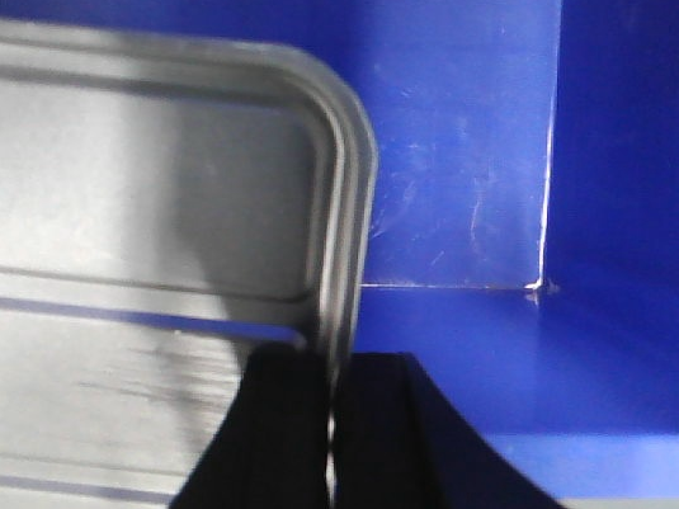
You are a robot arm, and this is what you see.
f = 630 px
[request] Depth reading at the tray located at (108, 198)? Use millimeters. Tell me briefly.
[reply] The camera is 115 mm from the tray located at (108, 198).
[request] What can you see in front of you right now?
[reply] I see a grey metal object with a raised, rounded rim lying inside a blue container, with black gripper fingers at the bottom of the view.
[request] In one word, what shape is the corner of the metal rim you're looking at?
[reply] Rounded
[request] Say which is more distant from the camera: pixel (467, 192) or pixel (245, 505). Tell me briefly.
[reply] Pixel (467, 192).
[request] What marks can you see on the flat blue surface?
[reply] Light scratches and scuffs
